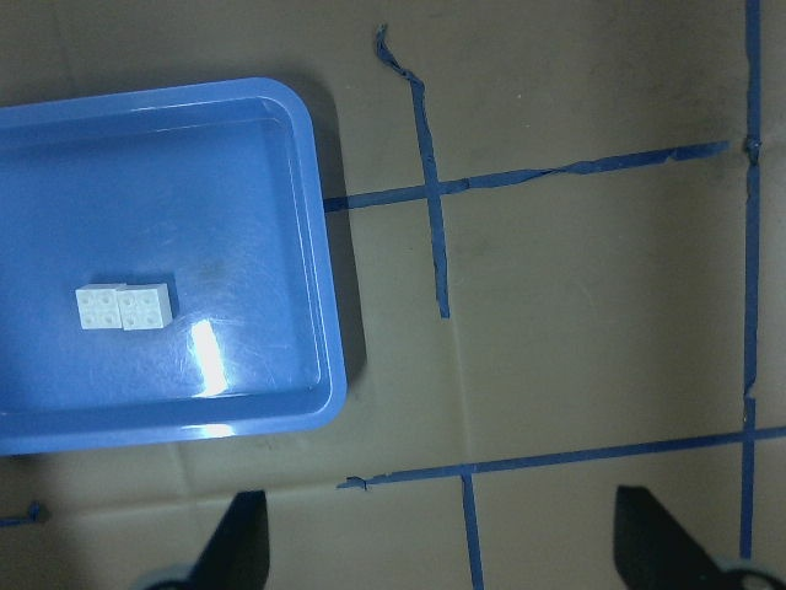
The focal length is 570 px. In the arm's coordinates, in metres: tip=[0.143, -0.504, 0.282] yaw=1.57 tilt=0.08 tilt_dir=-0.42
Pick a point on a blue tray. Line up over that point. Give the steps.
Blue tray: pixel (184, 187)
Going straight down, the gripper lands at: (423, 298)
Error right in the picture ≈ -0.181 m
Error up in the picture ≈ 0.092 m
Picture right, in the arm's axes = (cos(yaw), sin(yaw)) = (cos(1.57), sin(1.57)) = (0.001, 1.000)
Picture up, in the arm's axes = (-sin(yaw), cos(yaw)) = (-1.000, 0.001)
Move = error right × picture right + error up × picture up = -0.181 × (0.001, 1.000) + 0.092 × (-1.000, 0.001) = (-0.092, -0.181) m
Goal = tip + move = (0.143, -0.504) + (-0.092, -0.181) = (0.051, -0.685) m
Distance to move = √((-0.092)² + (-0.181)²) = 0.203 m
Lined up already (within 0.02 m)? 0.203 ≥ 0.02, so no
